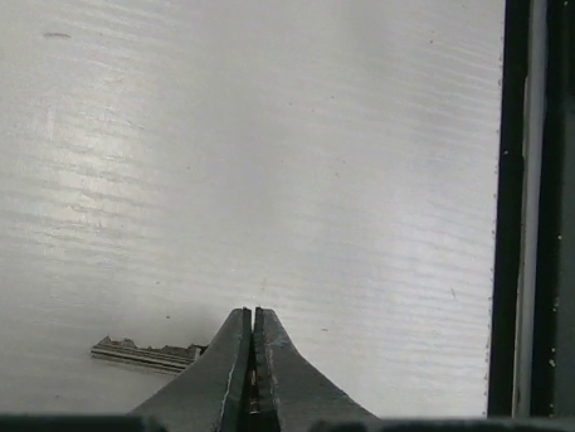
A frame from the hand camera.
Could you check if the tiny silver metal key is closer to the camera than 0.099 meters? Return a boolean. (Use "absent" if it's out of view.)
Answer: False
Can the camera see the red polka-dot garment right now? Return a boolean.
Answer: False
